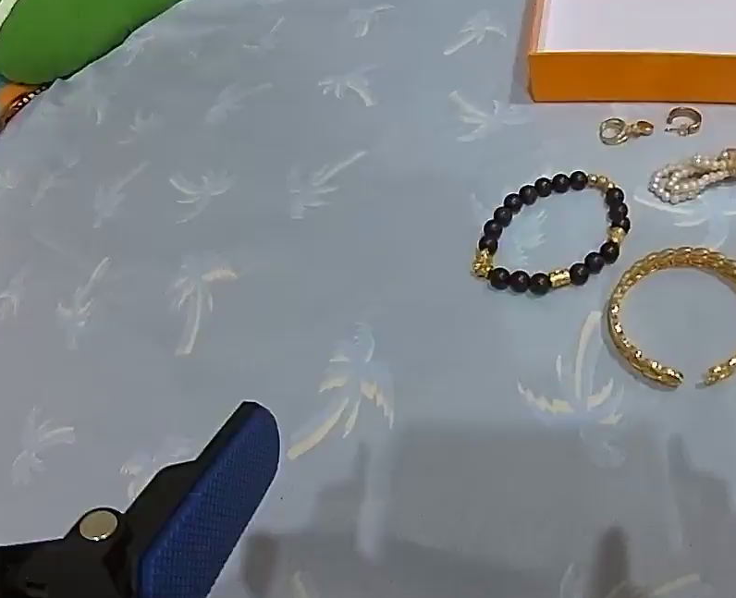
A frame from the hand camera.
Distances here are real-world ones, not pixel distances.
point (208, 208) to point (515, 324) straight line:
0.18 m
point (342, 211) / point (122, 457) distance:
0.16 m
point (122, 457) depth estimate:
0.23 m
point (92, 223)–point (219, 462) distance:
0.30 m
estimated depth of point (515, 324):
0.21 m
